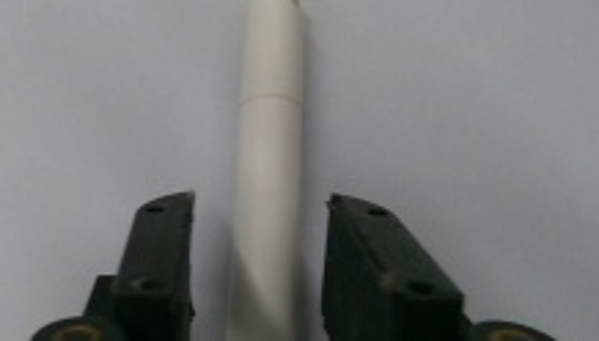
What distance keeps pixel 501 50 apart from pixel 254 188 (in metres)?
0.07

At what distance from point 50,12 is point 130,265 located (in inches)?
3.43

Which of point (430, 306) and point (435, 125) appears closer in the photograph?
point (430, 306)

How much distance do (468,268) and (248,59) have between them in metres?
0.06

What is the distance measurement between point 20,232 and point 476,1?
11.3 centimetres

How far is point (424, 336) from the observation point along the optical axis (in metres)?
0.07

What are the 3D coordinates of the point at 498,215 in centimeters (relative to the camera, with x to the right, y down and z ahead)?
(3.9, 0.9, 12.7)

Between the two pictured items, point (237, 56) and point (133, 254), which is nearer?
point (133, 254)

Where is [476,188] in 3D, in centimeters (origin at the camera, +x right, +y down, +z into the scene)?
(3.5, 0.4, 12.9)

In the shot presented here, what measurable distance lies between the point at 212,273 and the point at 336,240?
0.121ft

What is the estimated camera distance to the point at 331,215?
0.304 feet

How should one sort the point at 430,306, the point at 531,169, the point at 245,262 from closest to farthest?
the point at 430,306
the point at 245,262
the point at 531,169

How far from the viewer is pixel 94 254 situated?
4.55 inches

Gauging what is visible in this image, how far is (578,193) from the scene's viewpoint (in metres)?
0.13

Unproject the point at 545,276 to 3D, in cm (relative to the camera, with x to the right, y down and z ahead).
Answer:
(4.7, 2.1, 12.4)

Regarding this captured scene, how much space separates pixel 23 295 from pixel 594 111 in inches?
4.89

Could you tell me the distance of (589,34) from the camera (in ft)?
0.47

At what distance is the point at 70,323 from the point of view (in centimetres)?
6.6

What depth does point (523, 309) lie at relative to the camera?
0.397 feet

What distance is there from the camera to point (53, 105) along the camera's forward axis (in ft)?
0.41

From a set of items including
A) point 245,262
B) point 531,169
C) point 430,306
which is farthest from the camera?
point 531,169

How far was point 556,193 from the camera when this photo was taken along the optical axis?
0.13 m
